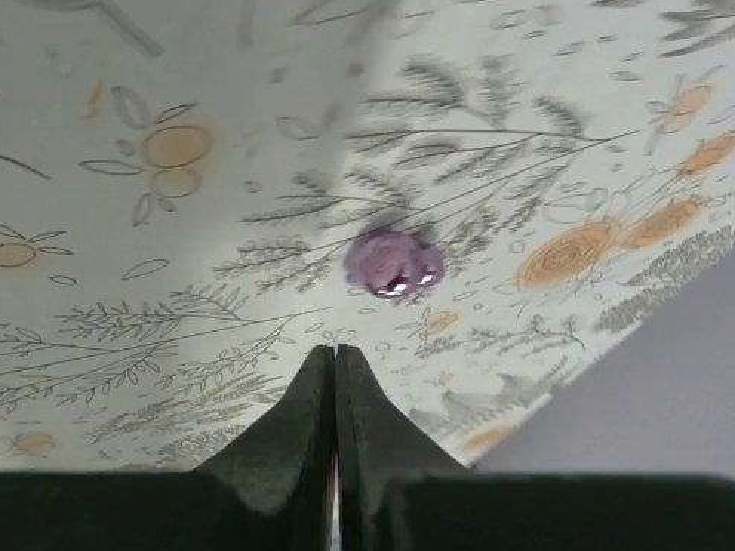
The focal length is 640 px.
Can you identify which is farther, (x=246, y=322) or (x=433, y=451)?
(x=246, y=322)

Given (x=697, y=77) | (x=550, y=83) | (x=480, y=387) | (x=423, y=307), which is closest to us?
(x=550, y=83)

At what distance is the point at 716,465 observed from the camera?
13.75 inches

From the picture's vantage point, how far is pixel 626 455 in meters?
0.400

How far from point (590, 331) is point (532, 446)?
0.547 feet

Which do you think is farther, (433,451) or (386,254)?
(386,254)

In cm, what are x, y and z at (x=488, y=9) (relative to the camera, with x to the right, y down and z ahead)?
(2.3, -5.0, 12.2)

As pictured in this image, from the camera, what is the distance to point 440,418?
1.181ft

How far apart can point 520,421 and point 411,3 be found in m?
0.371

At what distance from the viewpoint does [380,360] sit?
0.830 feet

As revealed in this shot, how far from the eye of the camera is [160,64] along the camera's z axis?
10.5 centimetres

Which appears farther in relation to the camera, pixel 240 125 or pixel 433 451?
pixel 240 125

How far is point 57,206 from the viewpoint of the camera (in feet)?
0.399

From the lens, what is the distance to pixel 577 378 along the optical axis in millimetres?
418

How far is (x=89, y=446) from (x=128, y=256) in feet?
0.363

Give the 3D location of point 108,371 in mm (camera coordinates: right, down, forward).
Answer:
(-75, 28, 181)

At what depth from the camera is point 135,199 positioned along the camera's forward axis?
0.128m

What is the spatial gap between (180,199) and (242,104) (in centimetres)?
2.7

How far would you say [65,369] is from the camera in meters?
0.173

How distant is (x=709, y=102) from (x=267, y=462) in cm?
16.4

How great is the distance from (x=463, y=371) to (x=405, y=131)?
0.179m

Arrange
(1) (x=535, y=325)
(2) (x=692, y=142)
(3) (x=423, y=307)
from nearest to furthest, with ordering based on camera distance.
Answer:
(2) (x=692, y=142) → (3) (x=423, y=307) → (1) (x=535, y=325)

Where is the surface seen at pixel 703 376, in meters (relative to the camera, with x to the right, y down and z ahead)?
(0.178, 0.054, 0.346)
